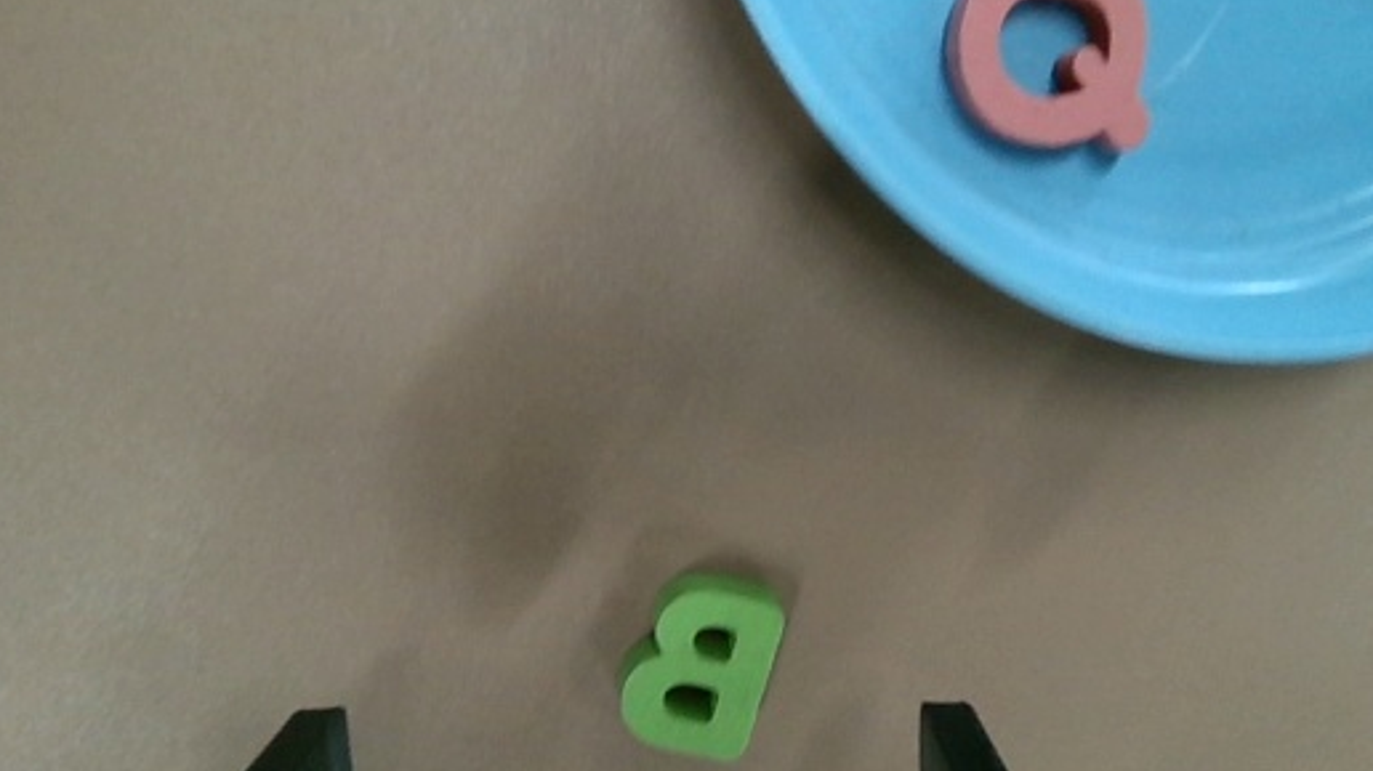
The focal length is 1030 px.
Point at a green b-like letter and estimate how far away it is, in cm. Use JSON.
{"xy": [693, 681], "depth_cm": 18.1}
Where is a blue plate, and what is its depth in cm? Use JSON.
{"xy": [1331, 198], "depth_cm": 18.0}
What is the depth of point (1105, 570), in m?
0.20
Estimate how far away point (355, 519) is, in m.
0.18
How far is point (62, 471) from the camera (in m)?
0.17
